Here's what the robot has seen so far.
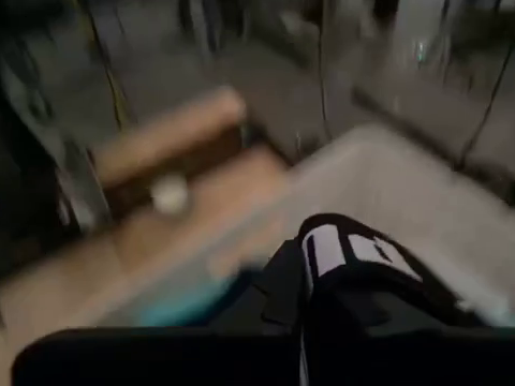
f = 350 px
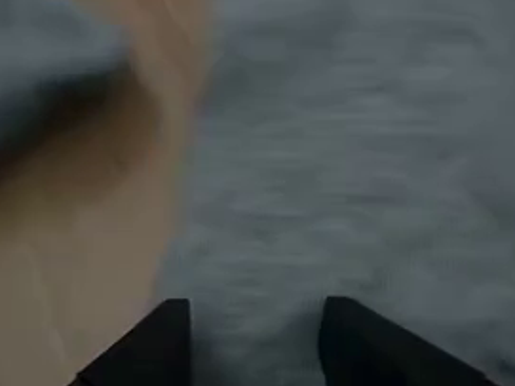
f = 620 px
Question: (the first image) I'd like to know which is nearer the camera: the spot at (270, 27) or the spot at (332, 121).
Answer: spot at (332, 121)

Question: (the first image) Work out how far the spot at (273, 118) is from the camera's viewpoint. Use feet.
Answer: 6.1

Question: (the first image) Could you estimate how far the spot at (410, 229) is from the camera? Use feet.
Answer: 1.1

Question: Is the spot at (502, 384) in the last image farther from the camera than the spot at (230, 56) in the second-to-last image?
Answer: No.

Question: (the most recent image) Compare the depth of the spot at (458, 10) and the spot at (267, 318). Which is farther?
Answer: spot at (458, 10)

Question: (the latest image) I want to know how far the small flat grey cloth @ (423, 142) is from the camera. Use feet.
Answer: 0.4

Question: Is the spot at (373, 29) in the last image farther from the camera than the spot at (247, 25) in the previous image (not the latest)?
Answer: No.

